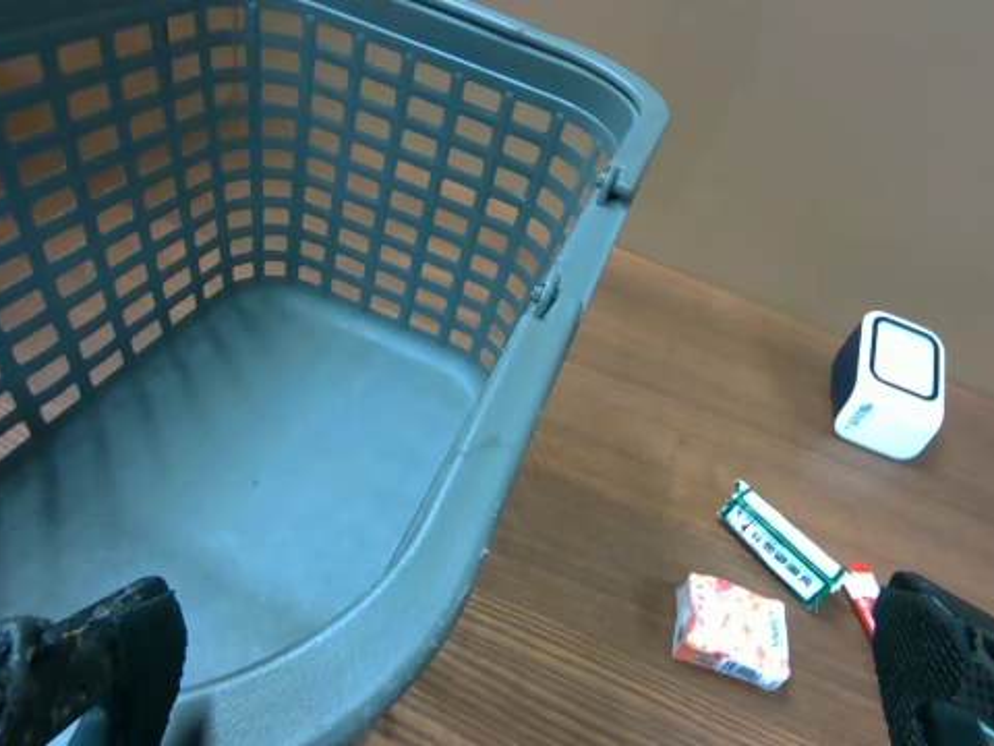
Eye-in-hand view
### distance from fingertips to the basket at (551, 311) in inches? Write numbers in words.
five inches

